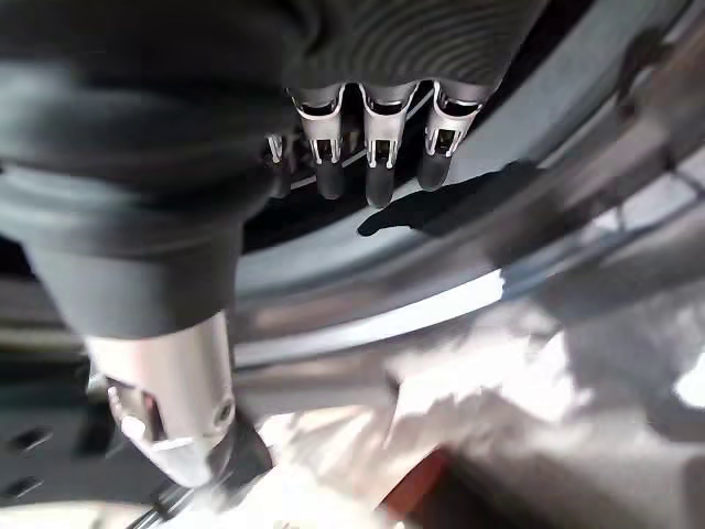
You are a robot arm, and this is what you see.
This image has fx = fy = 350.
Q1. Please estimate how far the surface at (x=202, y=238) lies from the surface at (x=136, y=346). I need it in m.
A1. Roughly 0.026 m in a straight line.

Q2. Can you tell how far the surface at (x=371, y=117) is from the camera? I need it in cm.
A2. 12.0 cm or so.

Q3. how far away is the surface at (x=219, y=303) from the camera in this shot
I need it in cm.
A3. That's 7.1 cm.

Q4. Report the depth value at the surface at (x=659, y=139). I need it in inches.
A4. Looks like 5.7 in.

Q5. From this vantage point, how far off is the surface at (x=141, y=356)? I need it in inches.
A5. Approximately 2.7 in.

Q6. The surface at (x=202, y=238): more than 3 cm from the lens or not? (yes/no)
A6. yes

